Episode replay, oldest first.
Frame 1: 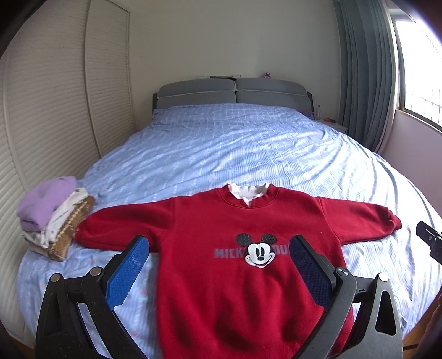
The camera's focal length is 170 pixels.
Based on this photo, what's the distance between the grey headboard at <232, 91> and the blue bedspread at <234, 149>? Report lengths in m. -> approx. 1.318 m
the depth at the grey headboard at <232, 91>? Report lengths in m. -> approx. 1.655 m
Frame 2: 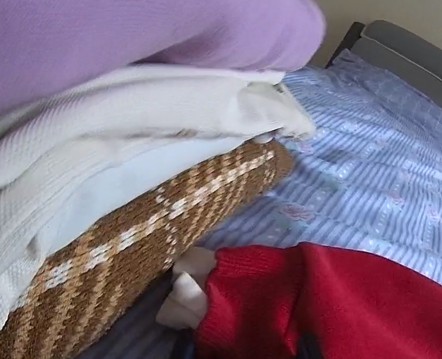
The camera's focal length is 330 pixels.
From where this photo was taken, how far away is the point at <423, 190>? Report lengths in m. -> approx. 0.341 m
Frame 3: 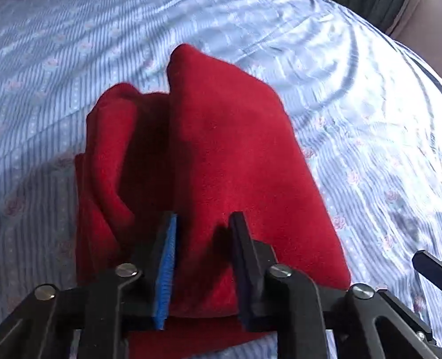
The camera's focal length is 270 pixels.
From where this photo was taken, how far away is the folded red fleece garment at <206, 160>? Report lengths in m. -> approx. 0.150 m
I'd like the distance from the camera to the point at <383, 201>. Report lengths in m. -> approx. 0.290 m
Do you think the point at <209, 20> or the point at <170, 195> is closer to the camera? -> the point at <170, 195>
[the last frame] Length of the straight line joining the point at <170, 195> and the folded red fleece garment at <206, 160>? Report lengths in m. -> approx. 0.028 m
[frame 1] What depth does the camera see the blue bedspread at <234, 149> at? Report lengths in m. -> approx. 0.698 m
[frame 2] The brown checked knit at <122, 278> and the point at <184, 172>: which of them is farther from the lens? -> the point at <184, 172>
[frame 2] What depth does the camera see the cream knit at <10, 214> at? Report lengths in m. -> approx. 0.048 m
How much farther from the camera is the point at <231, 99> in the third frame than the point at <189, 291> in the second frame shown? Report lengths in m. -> 0.072 m
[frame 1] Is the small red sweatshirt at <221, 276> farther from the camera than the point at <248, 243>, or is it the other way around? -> the point at <248, 243>
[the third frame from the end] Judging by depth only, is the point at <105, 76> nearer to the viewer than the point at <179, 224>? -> no
